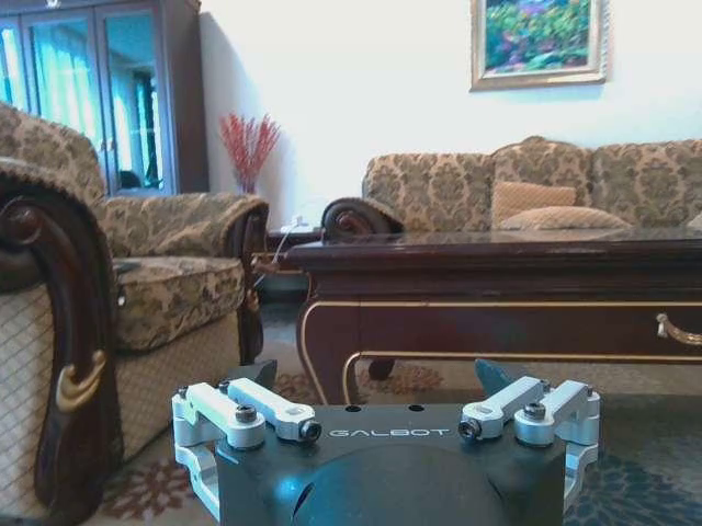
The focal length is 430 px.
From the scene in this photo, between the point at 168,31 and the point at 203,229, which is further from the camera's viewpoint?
the point at 168,31

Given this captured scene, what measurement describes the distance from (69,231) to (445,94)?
252.5cm

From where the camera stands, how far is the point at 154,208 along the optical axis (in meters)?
1.588

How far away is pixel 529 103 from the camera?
270.6cm

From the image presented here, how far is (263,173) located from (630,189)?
7.388 feet

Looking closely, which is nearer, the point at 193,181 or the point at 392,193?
the point at 392,193

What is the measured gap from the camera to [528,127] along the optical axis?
2.721 m

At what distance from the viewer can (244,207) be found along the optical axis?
1.530 meters

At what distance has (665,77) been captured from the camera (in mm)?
2563

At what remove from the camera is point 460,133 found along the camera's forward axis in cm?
279.0

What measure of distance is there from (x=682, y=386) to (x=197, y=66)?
3.182 m

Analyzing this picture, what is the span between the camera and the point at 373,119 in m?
2.868

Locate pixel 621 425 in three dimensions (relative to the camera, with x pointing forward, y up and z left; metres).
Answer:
(1.145, -0.417, -0.716)

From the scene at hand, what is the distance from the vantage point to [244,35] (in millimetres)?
2952

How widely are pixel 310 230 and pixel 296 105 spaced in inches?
48.75

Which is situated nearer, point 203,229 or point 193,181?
point 203,229

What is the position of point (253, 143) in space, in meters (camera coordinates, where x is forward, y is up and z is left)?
(2.915, 0.857, 0.668)

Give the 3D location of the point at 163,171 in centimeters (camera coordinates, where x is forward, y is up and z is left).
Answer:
(271.7, 62.1, 119.2)

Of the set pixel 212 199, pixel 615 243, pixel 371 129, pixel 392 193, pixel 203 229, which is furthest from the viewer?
pixel 371 129

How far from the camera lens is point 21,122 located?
139.3cm

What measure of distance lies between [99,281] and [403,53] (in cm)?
255.3

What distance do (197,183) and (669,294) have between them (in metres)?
2.804

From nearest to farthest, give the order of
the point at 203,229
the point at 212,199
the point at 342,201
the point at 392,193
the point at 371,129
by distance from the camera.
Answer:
1. the point at 203,229
2. the point at 212,199
3. the point at 342,201
4. the point at 392,193
5. the point at 371,129
